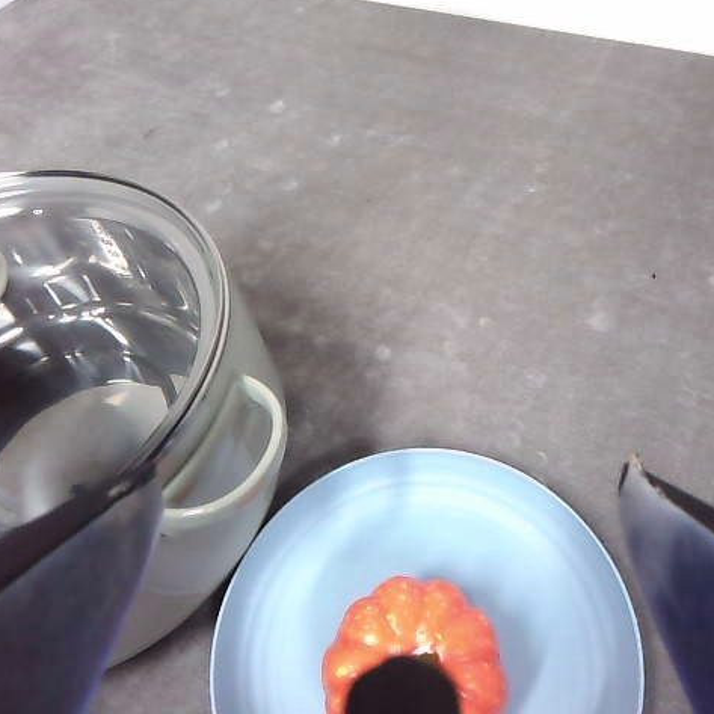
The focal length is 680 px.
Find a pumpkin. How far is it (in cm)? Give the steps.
Pixel: (409, 631)
Edge pixels: (331, 644), (498, 644)
Apparent size = 498 - 331 = 167 px
Actual size: about 7.2 cm
Depth = focal length * actual size / apparent size = 680 * 7.2 / 167 = 29.3 cm
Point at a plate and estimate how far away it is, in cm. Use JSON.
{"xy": [545, 578], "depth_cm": 35.0}
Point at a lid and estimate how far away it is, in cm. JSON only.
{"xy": [62, 322], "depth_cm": 41.1}
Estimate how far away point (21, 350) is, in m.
0.409
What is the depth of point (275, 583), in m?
0.355
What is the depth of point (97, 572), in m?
0.103
